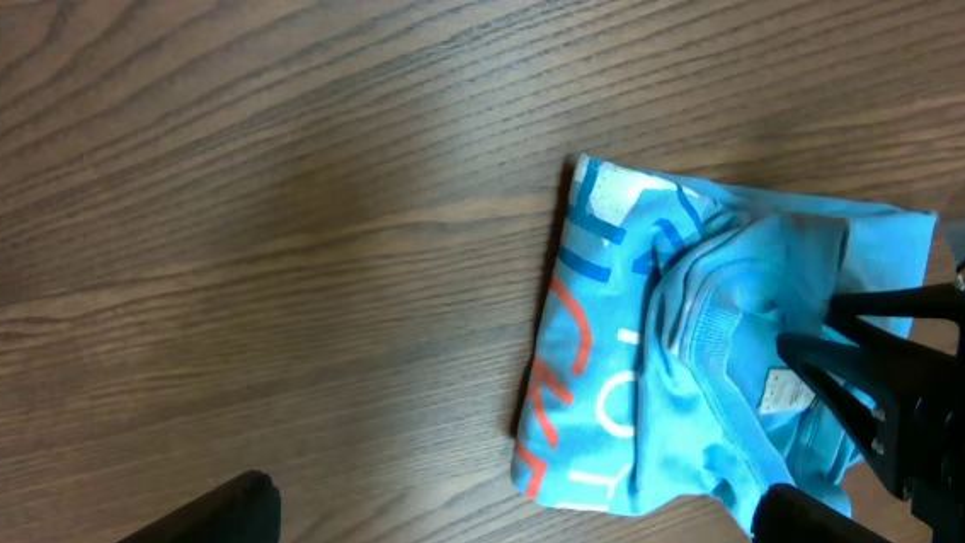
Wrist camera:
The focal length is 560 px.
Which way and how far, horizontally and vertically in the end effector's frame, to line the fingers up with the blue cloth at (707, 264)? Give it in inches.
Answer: 3.7 inches to the right, 1.2 inches down
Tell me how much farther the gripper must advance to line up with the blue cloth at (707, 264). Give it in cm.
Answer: 18.8 centimetres
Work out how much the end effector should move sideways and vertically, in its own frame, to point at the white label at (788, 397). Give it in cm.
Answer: 15.2 centimetres to the right, 11.1 centimetres down
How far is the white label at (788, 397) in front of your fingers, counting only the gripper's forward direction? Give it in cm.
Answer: 18.7 centimetres
